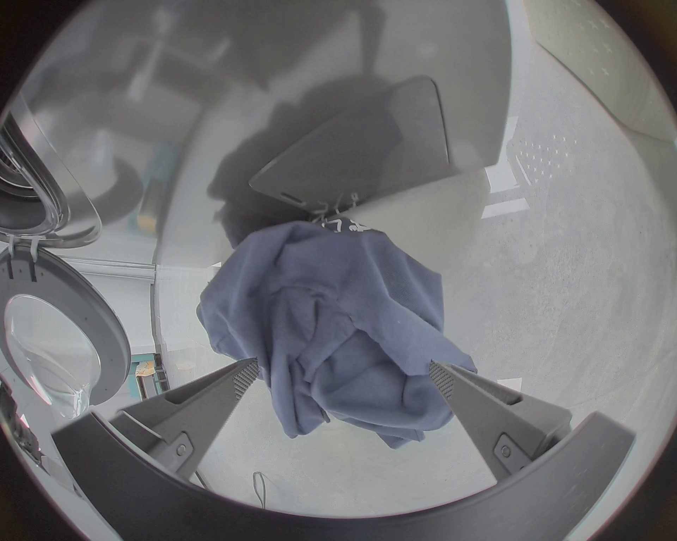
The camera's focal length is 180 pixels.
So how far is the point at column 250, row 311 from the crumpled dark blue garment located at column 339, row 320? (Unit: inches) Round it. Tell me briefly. 3 inches
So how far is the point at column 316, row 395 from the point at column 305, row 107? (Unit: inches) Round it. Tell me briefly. 8 inches
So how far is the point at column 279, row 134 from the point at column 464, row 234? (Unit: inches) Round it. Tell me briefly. 6 inches
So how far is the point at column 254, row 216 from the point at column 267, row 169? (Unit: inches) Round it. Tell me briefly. 3 inches
